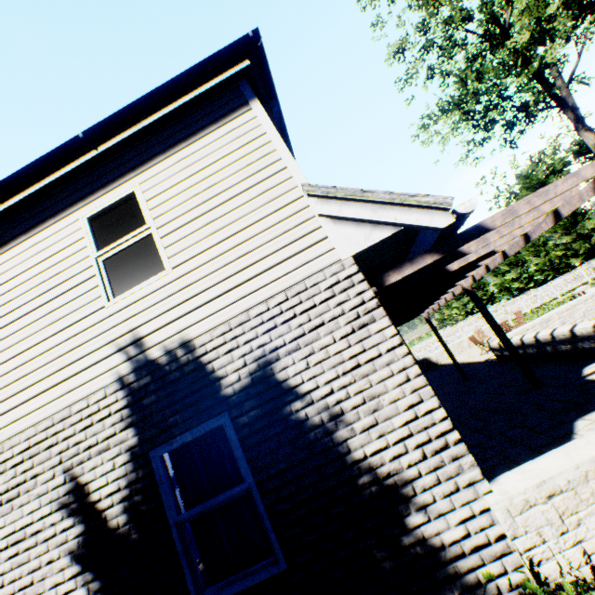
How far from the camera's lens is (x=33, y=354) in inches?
158

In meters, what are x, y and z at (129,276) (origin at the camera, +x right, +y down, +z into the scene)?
(-4.15, -0.52, 7.36)

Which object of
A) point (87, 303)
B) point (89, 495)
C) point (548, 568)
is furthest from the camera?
point (87, 303)

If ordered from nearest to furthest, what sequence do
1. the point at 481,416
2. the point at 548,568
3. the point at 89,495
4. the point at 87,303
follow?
the point at 548,568
the point at 89,495
the point at 87,303
the point at 481,416

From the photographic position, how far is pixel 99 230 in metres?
5.68

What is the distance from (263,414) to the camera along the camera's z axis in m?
3.29

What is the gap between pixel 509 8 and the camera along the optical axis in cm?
1536

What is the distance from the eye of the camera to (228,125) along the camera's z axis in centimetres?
432

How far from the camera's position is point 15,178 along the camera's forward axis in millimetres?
4254

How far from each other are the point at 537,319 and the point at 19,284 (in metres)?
15.7

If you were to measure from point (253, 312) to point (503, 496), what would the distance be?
3.02 metres

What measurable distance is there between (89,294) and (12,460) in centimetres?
223

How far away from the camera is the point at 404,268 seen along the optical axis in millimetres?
3662

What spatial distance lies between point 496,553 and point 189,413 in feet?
10.7

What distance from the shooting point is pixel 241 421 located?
3316 mm

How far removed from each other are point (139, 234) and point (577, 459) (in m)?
5.48

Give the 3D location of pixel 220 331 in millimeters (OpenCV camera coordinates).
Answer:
(-930, 411, 3605)

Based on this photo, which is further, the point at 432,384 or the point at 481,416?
the point at 432,384

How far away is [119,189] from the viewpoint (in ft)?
14.5

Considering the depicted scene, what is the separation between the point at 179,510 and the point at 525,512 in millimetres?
3483

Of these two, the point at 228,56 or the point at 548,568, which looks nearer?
the point at 548,568

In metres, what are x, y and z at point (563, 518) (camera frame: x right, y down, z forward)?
(2.31, 1.91, 2.58)
